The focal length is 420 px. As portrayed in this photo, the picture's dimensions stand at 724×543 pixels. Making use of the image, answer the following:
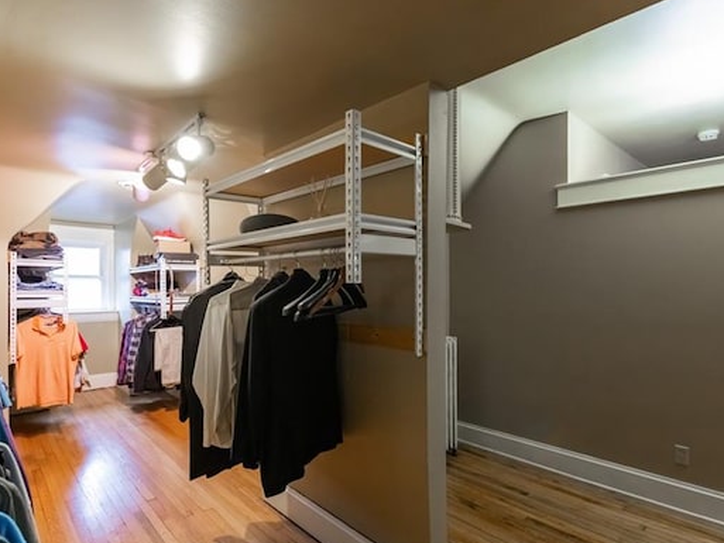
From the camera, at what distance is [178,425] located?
4.02m

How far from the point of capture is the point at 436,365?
1.82 meters

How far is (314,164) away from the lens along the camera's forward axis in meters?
2.13

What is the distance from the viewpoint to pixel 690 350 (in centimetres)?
258

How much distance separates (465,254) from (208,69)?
100 inches

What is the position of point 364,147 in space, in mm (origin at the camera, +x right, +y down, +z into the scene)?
(9, -558, 1881)

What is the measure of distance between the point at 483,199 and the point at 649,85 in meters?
1.26

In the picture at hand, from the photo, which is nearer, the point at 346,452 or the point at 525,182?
the point at 346,452

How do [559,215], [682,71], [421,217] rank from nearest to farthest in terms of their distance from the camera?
[421,217], [682,71], [559,215]

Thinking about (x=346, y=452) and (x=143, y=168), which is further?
(x=143, y=168)

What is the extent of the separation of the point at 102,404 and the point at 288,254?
4045mm

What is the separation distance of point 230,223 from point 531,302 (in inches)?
96.3

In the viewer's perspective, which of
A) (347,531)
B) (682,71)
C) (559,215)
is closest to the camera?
(347,531)

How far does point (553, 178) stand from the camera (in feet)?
10.2

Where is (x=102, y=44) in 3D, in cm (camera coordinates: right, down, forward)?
(-92, -80, 144)

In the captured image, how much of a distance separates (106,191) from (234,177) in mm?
2883

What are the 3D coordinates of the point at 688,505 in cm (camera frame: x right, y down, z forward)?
(193, 139, 254)

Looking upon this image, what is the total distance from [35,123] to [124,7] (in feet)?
4.14

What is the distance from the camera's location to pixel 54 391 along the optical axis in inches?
146

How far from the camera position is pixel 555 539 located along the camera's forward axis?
7.42 feet

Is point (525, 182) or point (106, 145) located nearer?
point (106, 145)

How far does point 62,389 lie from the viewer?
3768mm

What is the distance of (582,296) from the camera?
118 inches
